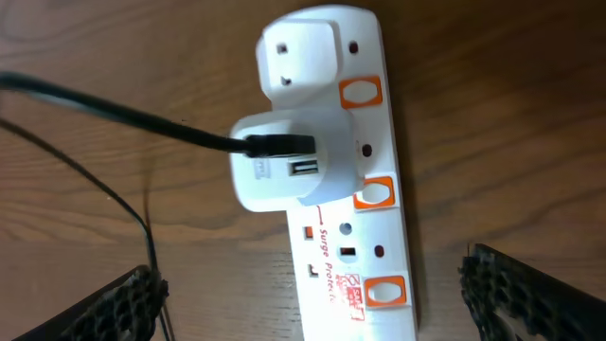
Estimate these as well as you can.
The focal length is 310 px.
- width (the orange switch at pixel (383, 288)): 2 cm
